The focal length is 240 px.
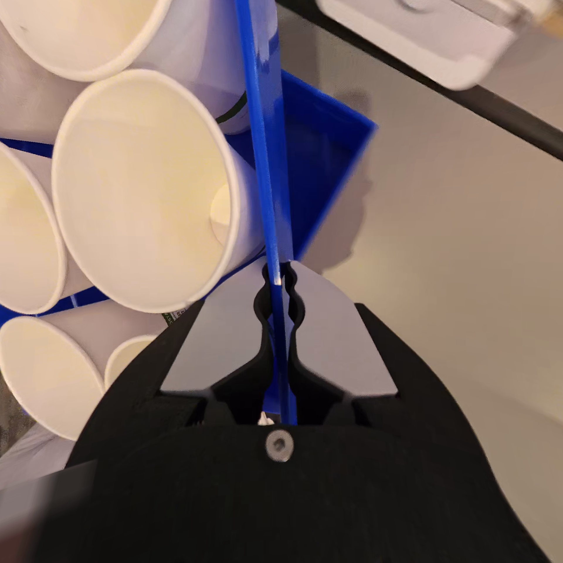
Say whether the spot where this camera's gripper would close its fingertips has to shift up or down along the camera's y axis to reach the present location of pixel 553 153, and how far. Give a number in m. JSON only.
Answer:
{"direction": "up", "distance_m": 0.142}

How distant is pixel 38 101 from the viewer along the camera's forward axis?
119 millimetres

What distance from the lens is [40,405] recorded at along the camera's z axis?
0.532 feet

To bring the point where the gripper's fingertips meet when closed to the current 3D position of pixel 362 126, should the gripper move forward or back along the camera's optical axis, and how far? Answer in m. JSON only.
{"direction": "forward", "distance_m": 0.106}

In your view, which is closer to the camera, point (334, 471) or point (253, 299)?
point (334, 471)

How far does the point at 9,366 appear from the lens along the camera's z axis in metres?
0.155

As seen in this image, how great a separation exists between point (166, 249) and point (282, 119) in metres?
0.119

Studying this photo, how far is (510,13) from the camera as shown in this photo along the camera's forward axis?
0.183m

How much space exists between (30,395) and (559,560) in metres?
0.839

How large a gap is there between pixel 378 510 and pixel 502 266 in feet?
1.338

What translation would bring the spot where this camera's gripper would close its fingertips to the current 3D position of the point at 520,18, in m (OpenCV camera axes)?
(0.189, -0.197, 0.043)

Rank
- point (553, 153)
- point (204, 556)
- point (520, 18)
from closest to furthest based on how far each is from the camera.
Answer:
point (204, 556) → point (520, 18) → point (553, 153)

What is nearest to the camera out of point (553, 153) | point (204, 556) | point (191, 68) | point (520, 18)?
point (204, 556)

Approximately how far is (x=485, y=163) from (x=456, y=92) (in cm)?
9.3

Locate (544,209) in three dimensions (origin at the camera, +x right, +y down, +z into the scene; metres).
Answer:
(0.330, -0.090, 0.296)

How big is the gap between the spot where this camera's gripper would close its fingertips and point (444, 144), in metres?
0.314

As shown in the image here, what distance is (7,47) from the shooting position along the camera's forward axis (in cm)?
9.9

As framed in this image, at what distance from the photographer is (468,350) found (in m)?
0.366

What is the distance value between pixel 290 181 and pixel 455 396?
1.455 feet

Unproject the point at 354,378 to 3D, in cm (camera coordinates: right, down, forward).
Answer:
(2.1, 2.7, 6.6)

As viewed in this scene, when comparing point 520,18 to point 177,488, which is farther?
point 520,18

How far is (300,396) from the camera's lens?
0.073 meters

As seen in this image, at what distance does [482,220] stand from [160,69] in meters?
0.389

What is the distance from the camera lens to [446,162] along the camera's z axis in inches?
12.19

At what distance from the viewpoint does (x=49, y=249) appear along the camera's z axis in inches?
4.87

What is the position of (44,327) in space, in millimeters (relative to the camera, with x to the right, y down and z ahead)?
(-134, 26, 134)

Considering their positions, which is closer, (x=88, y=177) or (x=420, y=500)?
(x=420, y=500)
